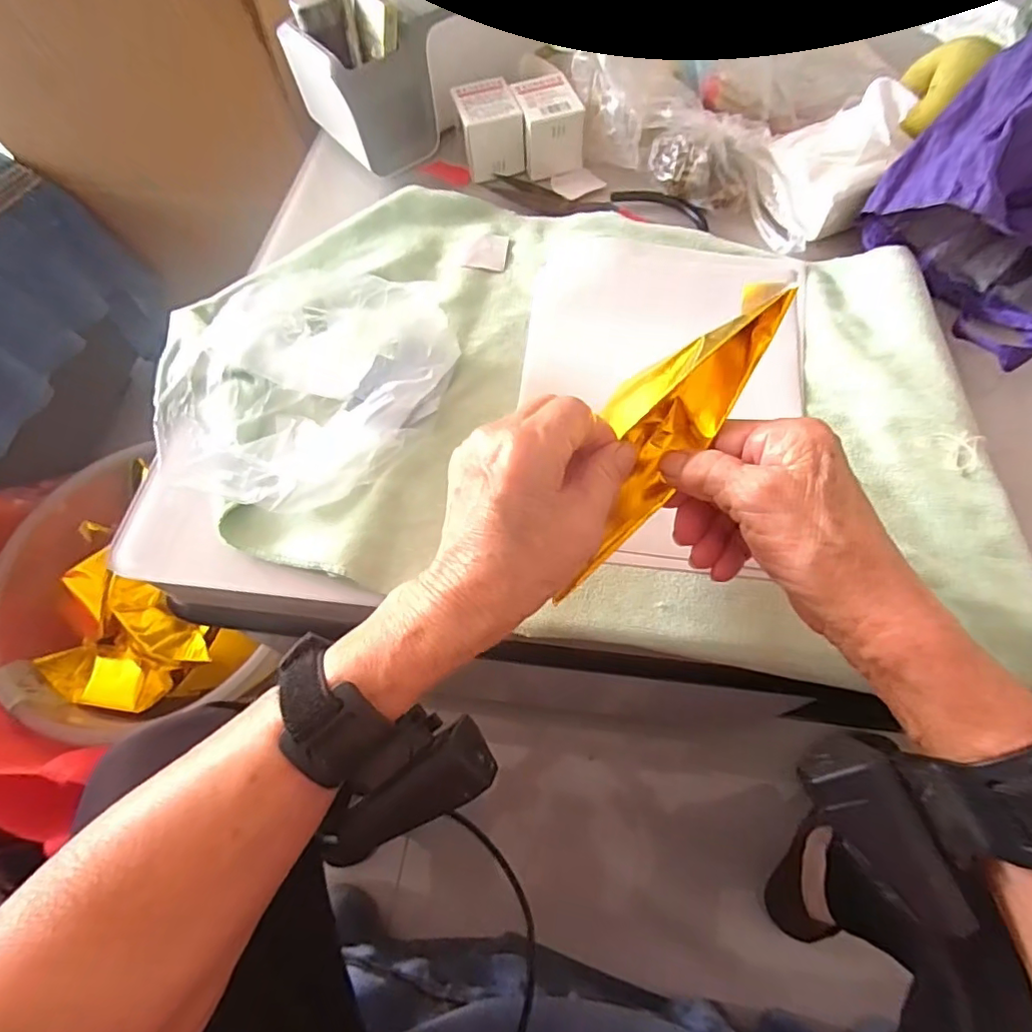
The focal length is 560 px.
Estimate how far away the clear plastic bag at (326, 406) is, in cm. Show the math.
Endpoints: (158, 369), (456, 367)
True span ≈ 19.8 cm
Span in pixels = sqrt((456 - 158)^2 + (369 - 367)^2) = 298 px
Distance from the camera = focal length * true span / span in pixels = 560 * 19.8 / 298 = 37.2 cm
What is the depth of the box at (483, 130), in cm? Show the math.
Endpoints: (480, 80), (504, 176)
True span ≈ 9.1 cm
Span in pixels = sqrt((504 - 480)^2 + (176 - 80)^2) = 99 px
Distance from the camera = focal length * true span / span in pixels = 560 * 9.1 / 99 = 51.5 cm
